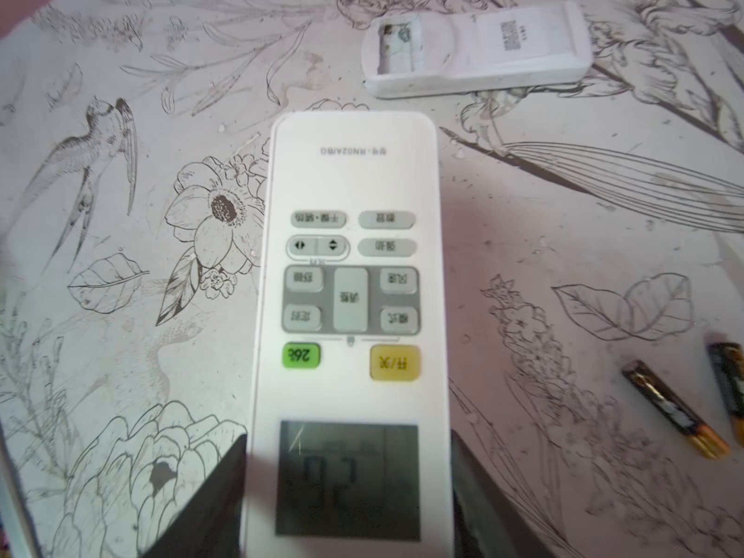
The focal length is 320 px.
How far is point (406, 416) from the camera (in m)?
0.082
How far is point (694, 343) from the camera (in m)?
0.156
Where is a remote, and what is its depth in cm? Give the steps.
Position in the image: (351, 289)
Edges: (255, 334), (445, 334)
Span in the image = 445 − 255 = 190 px
Real span ≈ 5.3 cm
Depth = focal length × real span ÷ span in the image = 320 × 5.3 ÷ 190 = 8.9 cm
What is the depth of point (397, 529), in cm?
7.6
